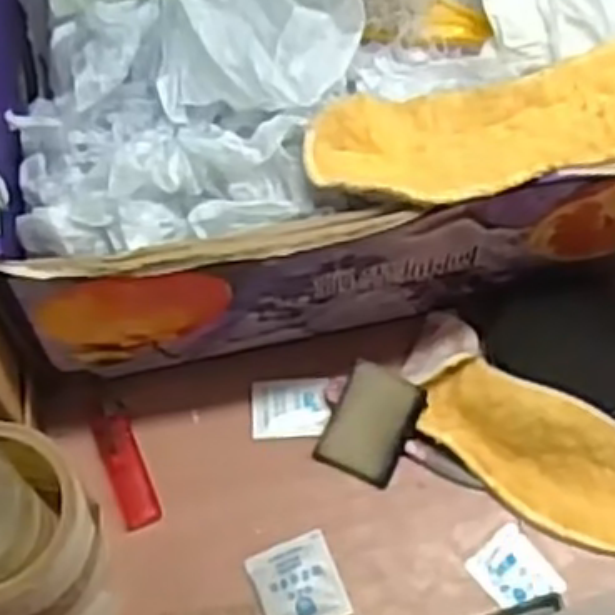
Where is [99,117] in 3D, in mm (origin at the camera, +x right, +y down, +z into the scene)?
(-112, -103, 616)

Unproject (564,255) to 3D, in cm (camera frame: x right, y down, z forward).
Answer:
(14.5, -2.9, 63.5)

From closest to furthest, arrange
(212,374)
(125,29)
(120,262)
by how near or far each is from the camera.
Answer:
(120,262) → (125,29) → (212,374)

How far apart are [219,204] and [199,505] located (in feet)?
0.582

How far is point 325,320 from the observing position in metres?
0.657

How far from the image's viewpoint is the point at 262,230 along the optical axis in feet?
1.831

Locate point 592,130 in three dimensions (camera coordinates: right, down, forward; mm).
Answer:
(143, -89, 562)

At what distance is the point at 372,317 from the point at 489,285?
71 mm

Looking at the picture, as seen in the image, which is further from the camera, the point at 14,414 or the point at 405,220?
the point at 14,414

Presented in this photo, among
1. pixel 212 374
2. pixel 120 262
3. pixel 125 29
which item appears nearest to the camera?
pixel 120 262

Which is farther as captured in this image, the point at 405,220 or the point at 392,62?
the point at 392,62

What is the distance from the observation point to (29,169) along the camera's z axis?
1.943ft

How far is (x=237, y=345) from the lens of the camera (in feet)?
2.129

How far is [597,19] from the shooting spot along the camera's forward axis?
57.7cm

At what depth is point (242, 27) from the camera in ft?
1.896

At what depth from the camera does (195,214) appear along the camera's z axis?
563 millimetres

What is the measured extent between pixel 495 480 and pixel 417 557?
61 millimetres

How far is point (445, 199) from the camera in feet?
1.786

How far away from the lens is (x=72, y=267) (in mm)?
542

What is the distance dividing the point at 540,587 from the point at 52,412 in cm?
28.9

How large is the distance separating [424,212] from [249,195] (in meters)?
0.087

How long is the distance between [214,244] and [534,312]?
0.680 ft
